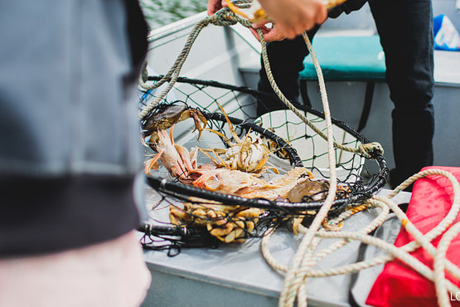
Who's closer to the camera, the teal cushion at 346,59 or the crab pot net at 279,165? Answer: The crab pot net.
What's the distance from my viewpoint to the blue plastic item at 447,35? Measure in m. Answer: 2.921 m.
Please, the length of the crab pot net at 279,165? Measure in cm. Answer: 75.2 cm.
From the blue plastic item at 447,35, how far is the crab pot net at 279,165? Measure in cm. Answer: 159.5 cm.
